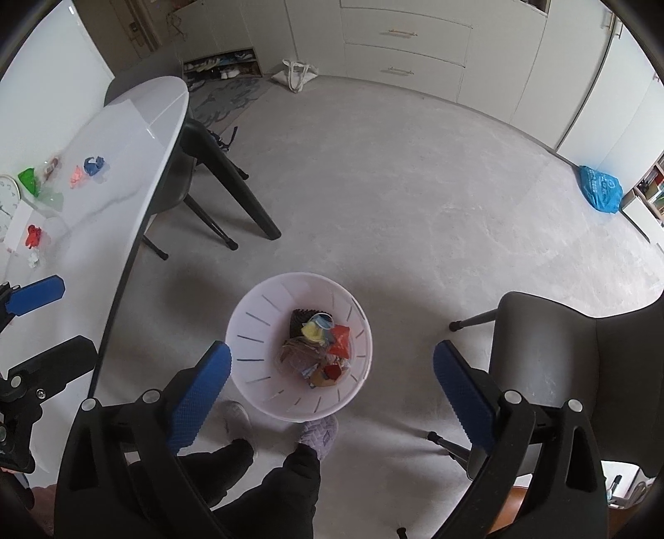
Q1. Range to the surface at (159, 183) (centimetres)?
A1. 28.3 centimetres

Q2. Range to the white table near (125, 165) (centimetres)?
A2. 30.8 centimetres

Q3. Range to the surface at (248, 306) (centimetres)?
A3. 44.9 centimetres

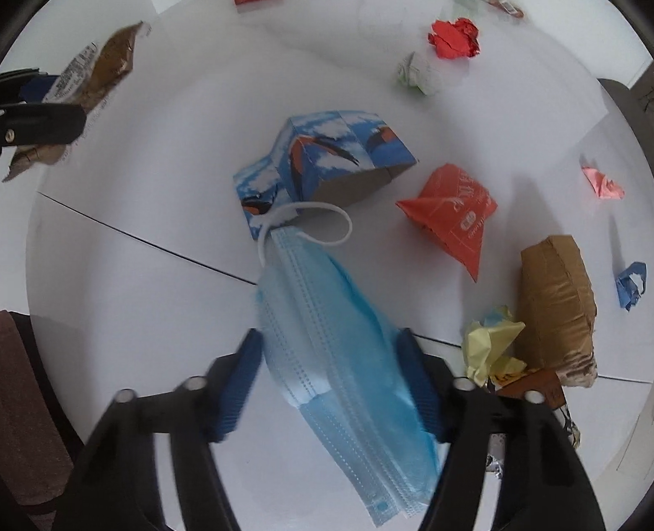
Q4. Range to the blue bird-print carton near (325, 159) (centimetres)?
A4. 11.8 centimetres

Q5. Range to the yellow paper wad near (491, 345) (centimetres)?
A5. 10.8 centimetres

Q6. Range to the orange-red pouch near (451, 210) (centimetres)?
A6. 12.0 centimetres

